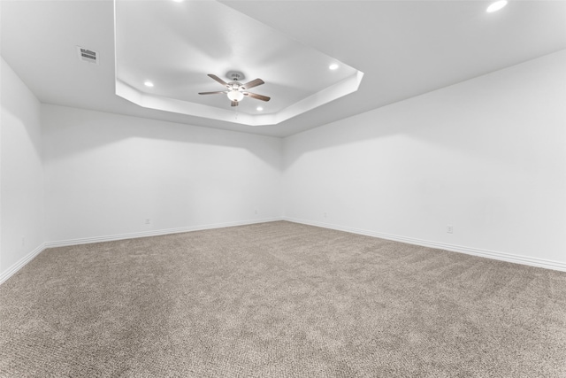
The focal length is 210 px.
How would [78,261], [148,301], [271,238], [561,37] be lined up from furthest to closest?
[271,238], [78,261], [561,37], [148,301]

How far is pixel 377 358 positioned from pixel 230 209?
4806mm

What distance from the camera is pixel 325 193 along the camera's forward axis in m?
5.29

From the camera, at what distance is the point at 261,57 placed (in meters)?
2.86

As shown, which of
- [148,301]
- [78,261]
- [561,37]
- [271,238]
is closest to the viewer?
[148,301]

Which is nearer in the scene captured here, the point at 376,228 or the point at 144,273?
the point at 144,273

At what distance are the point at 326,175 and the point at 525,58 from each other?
350 cm

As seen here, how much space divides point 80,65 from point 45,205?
261 centimetres

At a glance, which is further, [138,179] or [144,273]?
[138,179]

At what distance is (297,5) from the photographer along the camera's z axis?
1.81 meters

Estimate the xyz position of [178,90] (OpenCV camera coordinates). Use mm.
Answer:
(-1913, -1792, 3869)

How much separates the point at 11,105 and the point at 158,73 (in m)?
1.73

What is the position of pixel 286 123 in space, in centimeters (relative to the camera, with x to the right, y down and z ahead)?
(10, -158, 511)

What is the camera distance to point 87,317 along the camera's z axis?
163cm

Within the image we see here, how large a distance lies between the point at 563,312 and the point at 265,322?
2366 mm

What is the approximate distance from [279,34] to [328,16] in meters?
0.69

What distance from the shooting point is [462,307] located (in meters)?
1.75

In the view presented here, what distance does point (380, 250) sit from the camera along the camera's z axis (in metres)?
3.34

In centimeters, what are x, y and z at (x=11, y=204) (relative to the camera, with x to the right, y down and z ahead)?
(-326, 19, 254)

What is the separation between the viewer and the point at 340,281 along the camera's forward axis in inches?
88.0

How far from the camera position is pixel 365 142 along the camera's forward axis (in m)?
4.42

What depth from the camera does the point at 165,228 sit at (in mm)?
4688
